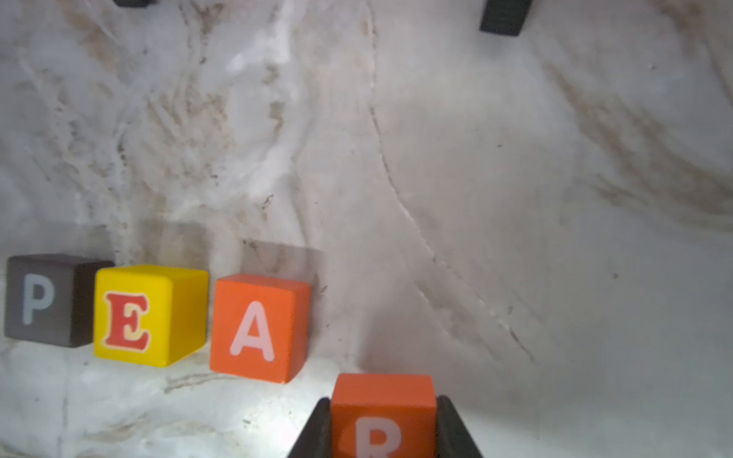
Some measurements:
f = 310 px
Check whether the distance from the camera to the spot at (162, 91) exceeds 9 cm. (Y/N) Y.
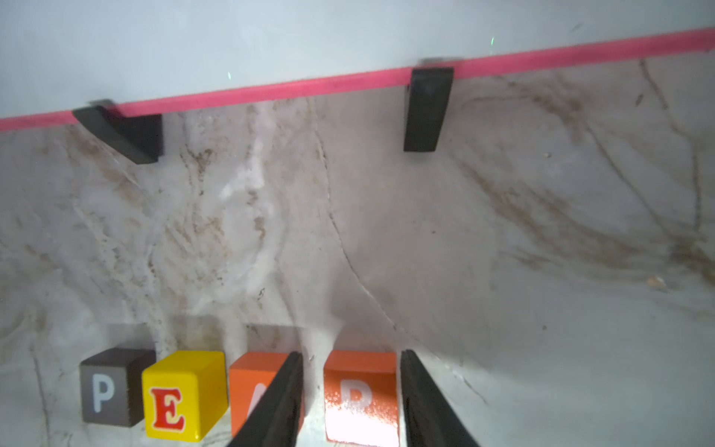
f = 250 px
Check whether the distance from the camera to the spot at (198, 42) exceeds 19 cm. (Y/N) N.
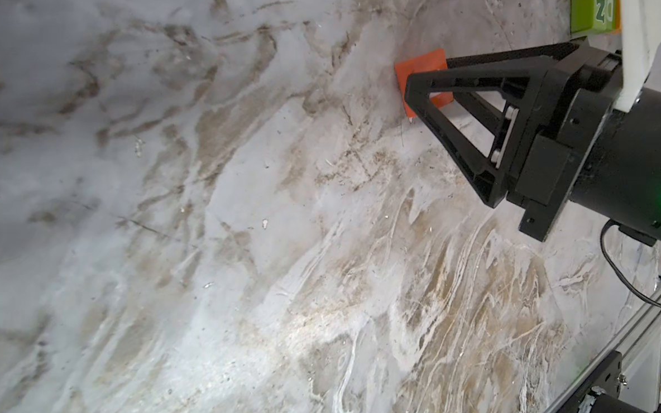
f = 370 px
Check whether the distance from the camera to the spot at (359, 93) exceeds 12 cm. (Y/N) Y.
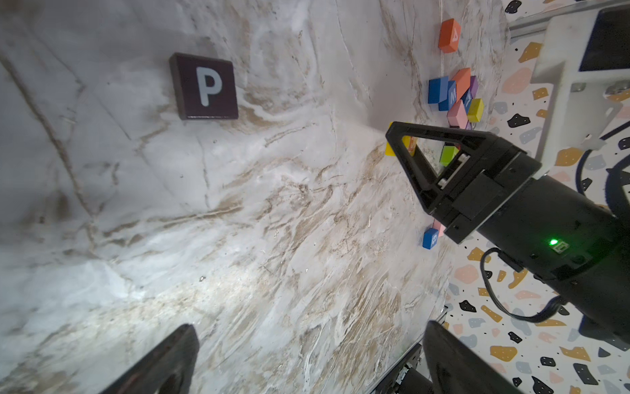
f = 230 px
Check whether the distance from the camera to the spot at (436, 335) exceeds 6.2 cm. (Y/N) Y.
